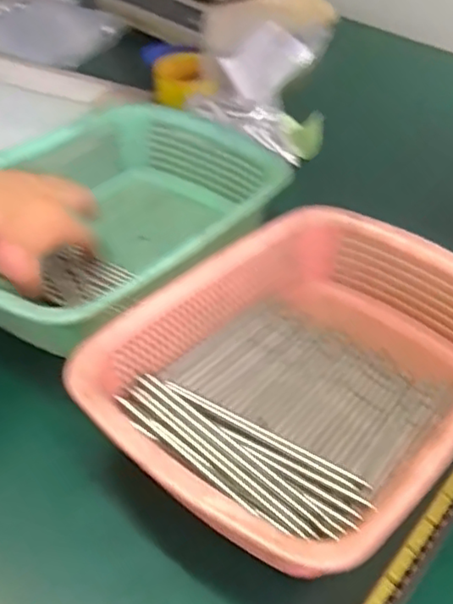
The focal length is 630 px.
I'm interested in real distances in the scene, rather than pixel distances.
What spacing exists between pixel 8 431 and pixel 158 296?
0.470ft

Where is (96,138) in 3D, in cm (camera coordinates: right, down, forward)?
(-12.9, -16.5, 65.5)

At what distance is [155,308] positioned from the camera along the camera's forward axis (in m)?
0.453

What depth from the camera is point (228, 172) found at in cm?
65.3

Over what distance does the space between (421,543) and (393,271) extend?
0.765 feet

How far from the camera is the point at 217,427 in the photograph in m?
0.421

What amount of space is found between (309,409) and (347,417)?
0.028 metres

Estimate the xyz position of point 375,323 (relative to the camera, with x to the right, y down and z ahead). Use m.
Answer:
(0.131, 0.019, 0.539)

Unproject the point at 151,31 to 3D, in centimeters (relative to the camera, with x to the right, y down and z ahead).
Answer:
(-11.0, -40.3, 96.0)

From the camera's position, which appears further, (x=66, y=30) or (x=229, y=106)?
(x=66, y=30)

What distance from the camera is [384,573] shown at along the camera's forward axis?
365 mm

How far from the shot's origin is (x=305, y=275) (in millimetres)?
559

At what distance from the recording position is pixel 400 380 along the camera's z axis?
1.552 ft

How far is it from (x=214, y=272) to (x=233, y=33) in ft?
1.824

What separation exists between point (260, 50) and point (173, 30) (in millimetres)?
179

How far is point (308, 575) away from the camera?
36.0 cm

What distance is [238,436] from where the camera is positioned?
0.416 metres

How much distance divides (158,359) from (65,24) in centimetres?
69.5

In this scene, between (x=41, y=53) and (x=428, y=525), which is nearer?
(x=428, y=525)

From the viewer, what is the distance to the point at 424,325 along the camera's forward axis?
0.518 m

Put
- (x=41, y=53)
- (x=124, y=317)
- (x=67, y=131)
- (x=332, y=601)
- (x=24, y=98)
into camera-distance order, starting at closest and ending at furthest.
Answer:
1. (x=332, y=601)
2. (x=124, y=317)
3. (x=67, y=131)
4. (x=24, y=98)
5. (x=41, y=53)

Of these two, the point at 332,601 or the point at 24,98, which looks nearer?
the point at 332,601

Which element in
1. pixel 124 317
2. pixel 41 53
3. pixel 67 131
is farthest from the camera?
pixel 41 53
